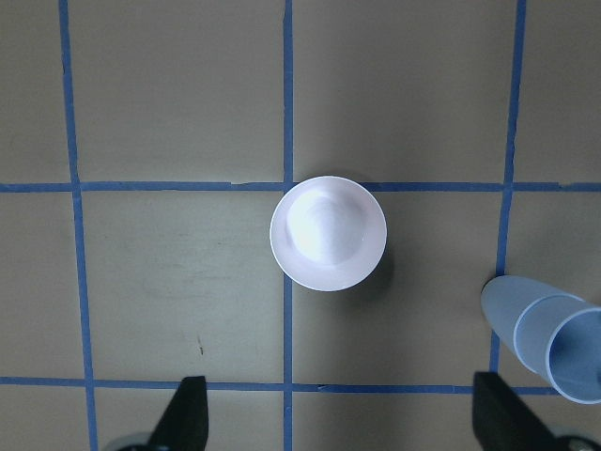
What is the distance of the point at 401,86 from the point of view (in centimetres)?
46.3

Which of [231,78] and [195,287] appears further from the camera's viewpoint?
[195,287]

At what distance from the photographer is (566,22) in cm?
44.9

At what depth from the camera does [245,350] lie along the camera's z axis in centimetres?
51.2

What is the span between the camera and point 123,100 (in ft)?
1.554

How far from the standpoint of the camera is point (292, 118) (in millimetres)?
471

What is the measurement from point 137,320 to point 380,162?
1.096ft

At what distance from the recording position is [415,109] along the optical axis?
46.6 centimetres

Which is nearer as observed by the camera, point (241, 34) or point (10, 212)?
point (241, 34)

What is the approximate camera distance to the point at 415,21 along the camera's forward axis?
453mm

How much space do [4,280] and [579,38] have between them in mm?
691

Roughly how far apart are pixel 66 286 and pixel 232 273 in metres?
0.196

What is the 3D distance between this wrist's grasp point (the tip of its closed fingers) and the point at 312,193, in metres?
0.328

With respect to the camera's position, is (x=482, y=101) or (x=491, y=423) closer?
(x=491, y=423)

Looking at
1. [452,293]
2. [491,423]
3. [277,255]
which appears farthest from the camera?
[452,293]

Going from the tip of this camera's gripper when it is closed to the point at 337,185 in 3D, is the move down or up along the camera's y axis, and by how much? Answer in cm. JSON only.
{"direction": "up", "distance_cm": 10.1}

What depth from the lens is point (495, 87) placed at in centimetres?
46.0

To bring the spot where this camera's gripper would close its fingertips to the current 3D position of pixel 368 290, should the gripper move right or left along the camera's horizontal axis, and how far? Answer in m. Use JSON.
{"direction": "right", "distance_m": 0.062}

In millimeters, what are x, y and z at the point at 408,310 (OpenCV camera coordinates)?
(120, 95, 499)

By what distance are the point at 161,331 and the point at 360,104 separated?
34.3 cm

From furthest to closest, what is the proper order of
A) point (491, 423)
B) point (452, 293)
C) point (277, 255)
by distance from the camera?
point (452, 293) > point (277, 255) > point (491, 423)

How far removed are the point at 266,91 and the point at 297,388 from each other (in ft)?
1.121

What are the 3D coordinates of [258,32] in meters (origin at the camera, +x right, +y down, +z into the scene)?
(-0.047, -0.205, 0.459)

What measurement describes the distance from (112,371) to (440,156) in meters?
0.455

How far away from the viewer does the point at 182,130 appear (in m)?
0.476

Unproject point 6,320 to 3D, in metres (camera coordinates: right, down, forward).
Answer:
(-0.353, 0.111, 0.515)

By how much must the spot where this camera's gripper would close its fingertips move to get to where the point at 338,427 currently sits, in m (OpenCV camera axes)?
(0.030, 0.182, 0.362)
